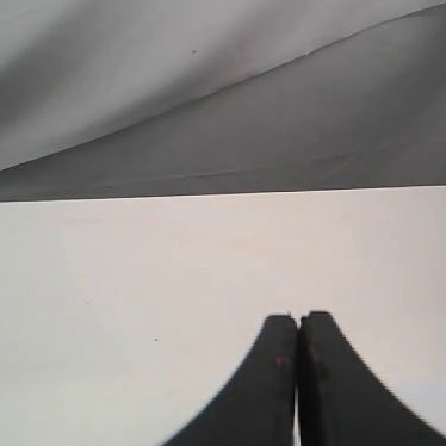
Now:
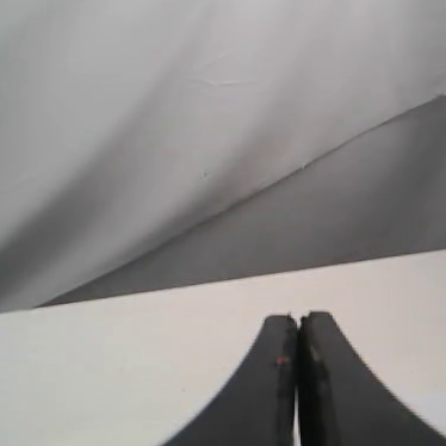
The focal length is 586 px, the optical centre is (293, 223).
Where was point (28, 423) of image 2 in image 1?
out of view
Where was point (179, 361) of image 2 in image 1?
[148, 299]
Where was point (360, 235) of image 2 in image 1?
[353, 138]
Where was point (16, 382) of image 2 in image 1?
out of view
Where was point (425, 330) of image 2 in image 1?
[417, 293]
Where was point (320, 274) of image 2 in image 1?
[311, 202]
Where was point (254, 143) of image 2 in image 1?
[255, 21]
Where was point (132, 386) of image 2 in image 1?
[94, 327]
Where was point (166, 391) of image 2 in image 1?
[131, 338]
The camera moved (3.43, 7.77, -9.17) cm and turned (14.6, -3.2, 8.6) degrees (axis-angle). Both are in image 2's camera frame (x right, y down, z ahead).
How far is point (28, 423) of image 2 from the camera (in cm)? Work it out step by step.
In image 1: out of view, so can't triangulate
Depth ≈ 50.8 cm
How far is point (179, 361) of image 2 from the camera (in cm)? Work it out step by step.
In image 1: (148, 299)
Lens distortion: small
Corrected for the turn = (148, 299) rotated by (-14.6, 3.2, -8.6) degrees = (198, 478)
Shift in y = 478 - 361 = 117 px
Pixels from centre = 478 - 223 = 255 px
Depth = (focal length · move down - pixels from centre · move ahead) / shift = (586 · 7.77 - 255 · (-9.17)) / 117 = (4553.22 - (-2338.35)) / 117 = 6891.57 / 117 = 58.9 cm
